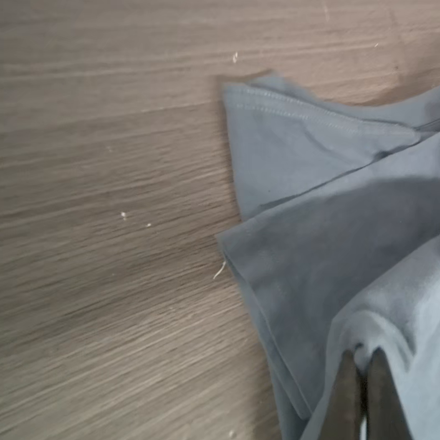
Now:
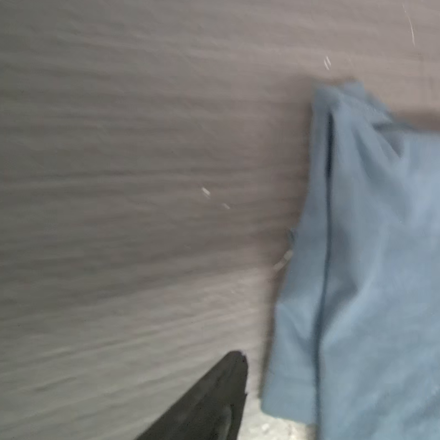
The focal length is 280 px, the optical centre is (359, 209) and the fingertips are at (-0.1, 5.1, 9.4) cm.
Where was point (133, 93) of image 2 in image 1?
[20, 129]
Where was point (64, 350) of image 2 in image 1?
out of view
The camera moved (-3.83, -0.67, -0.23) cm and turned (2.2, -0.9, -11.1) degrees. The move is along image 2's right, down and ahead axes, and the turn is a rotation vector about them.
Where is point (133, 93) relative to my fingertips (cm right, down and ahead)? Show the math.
In image 1: (20, 129)
Lens distortion: small
Without the rotation = (20, 129) rotated by (-2.2, 0.9, 11.1) degrees = (55, 81)
Shift in x = 55 - 133 = -78 px
Pixels from centre = 55 - 359 = -304 px
Depth = (focal length * move right - pixels from centre * move ahead) / shift = (280 * (-3.83) - (-304) * (-0.23)) / (-78) = (-1072.4 - 69.92) / (-78) = -1142.32 / (-78) = 14.6 cm
Right of the camera ~ -11.9 cm
Down from the camera ~ -5.7 cm
Offset = (right, down, depth) - fingertips = (-11.9, -5.7, 14.6) - (-0.1, 5.1, 9.4) = (-11.8, -10.8, 5.2) cm
Between the fingers? no
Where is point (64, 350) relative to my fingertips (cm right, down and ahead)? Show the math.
In image 1: out of view, so can't triangulate
Estimated depth ~ 12.6 cm
Right of the camera ~ -13.3 cm
Down from the camera ~ 5.9 cm
Offset = (right, down, depth) - fingertips = (-13.3, 5.9, 12.6) - (-0.1, 5.1, 9.4) = (-13.2, 0.8, 3.2) cm
Between the fingers? no
